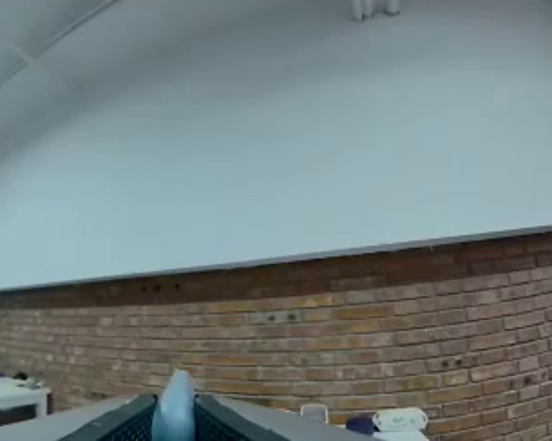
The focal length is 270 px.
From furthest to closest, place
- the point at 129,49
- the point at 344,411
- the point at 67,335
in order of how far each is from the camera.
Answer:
the point at 129,49
the point at 67,335
the point at 344,411

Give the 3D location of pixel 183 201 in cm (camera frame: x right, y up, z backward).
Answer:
(-42.1, 9.7, -123.8)

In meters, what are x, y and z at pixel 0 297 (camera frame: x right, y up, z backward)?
(-2.072, -0.551, -1.328)

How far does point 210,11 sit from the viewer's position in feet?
5.48

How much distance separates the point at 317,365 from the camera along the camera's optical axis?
1.03 m

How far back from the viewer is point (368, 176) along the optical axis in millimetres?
1178

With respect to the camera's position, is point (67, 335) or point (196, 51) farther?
point (196, 51)

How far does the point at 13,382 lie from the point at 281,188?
193.2cm

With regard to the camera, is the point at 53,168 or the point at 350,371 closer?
the point at 350,371

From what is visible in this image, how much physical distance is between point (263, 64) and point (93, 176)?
119.0cm

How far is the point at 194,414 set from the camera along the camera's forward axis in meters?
0.09

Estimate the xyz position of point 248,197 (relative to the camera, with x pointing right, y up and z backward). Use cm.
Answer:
(-11.3, 9.8, -120.0)

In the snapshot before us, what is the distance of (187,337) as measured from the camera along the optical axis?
3.674 feet

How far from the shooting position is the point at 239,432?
0.07 m

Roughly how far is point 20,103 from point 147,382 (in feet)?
8.66

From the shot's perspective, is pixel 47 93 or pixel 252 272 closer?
pixel 252 272

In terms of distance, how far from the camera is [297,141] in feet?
4.20

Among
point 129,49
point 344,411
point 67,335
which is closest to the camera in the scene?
point 344,411

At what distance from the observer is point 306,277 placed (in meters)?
1.18

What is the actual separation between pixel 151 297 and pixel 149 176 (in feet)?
2.10

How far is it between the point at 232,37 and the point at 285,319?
168.9 centimetres

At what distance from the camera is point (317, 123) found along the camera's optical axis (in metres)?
1.30

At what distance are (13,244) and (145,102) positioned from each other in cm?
139.7
